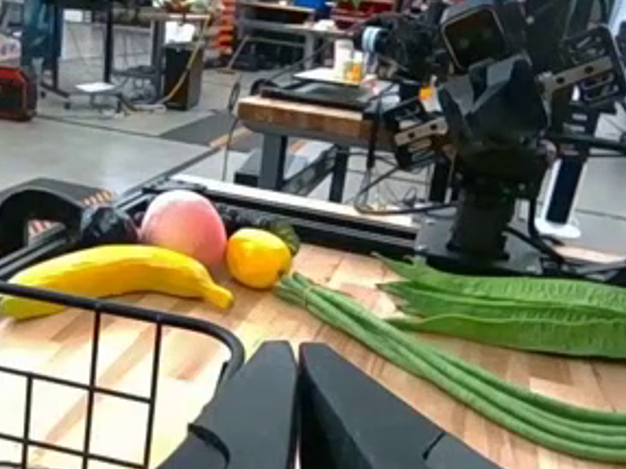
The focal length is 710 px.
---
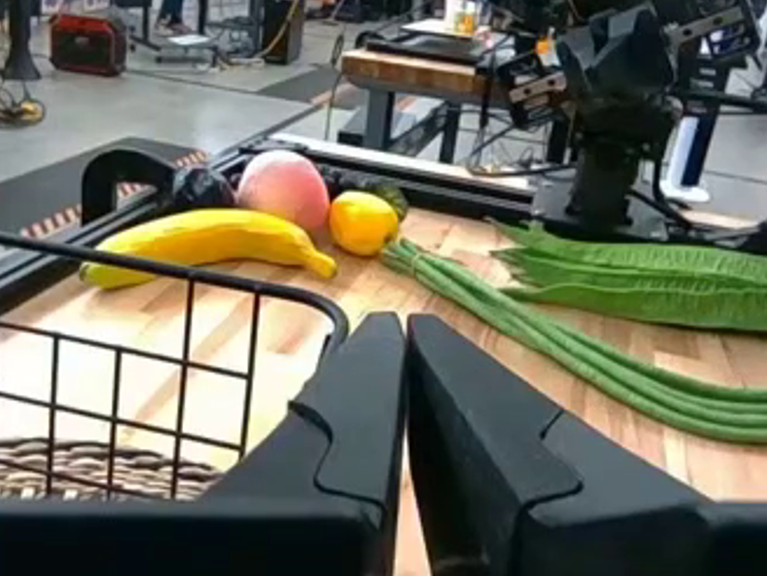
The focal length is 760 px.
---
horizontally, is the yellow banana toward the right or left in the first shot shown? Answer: Left
